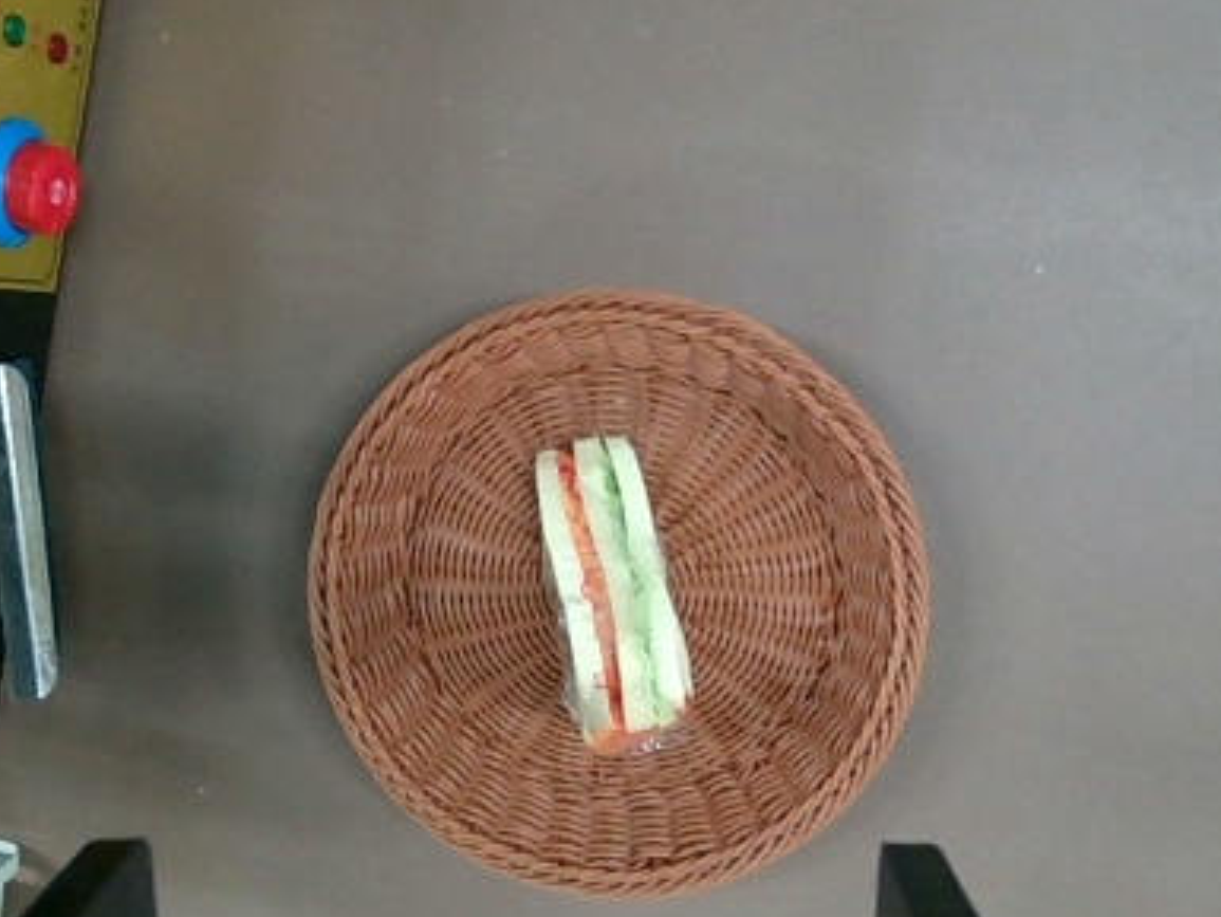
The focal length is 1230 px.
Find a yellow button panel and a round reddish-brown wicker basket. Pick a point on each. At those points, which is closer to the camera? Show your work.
Yellow button panel: pixel (42, 42), depth ≈ 55.9 cm
Round reddish-brown wicker basket: pixel (423, 645), depth ≈ 63.7 cm
Depths: 55.9 < 63.7
Closer to the camera: yellow button panel
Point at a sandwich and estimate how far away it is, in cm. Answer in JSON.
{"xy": [610, 594], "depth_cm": 54.0}
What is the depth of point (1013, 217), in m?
0.588
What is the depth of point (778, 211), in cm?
59.8
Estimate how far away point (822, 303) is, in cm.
60.2
